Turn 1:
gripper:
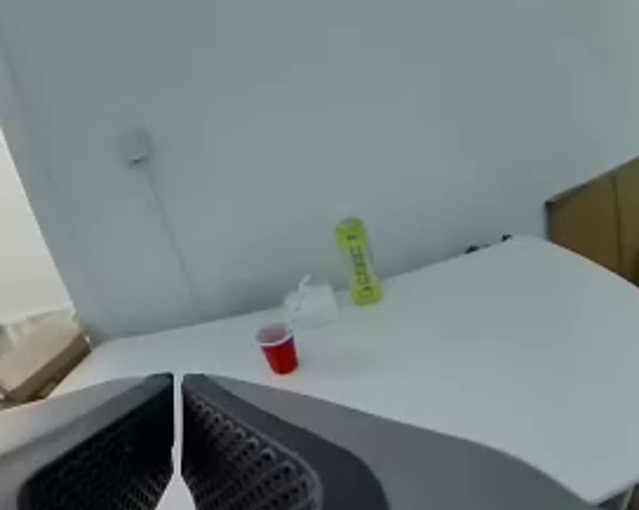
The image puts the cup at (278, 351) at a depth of 0.62m.
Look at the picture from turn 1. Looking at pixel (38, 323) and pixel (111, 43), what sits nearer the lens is pixel (111, 43).
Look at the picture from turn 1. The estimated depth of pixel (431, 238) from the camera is 1.00m.
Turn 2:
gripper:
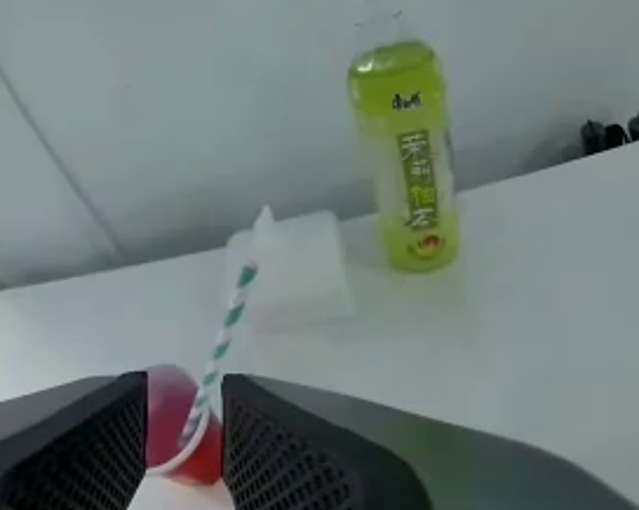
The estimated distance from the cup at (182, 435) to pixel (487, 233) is 0.29m.
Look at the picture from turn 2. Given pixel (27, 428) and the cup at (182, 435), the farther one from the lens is the cup at (182, 435).
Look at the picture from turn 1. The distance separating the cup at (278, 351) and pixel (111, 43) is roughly 0.82m.
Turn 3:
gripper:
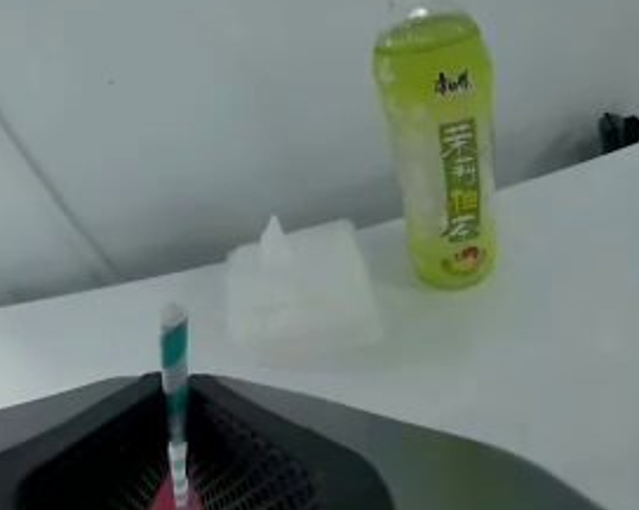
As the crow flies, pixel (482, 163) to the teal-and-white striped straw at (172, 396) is 0.20m.
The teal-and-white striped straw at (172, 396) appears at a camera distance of 0.09m.
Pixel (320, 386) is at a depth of 0.25m.
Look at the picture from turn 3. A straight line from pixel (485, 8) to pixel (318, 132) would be 0.24m long.
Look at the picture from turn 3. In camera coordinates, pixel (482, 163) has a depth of 0.21m.
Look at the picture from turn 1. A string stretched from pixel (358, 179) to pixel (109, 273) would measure 0.72m.
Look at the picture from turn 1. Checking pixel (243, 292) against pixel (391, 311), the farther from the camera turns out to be pixel (243, 292).
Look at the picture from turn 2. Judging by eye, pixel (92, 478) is 0.07m from the camera.
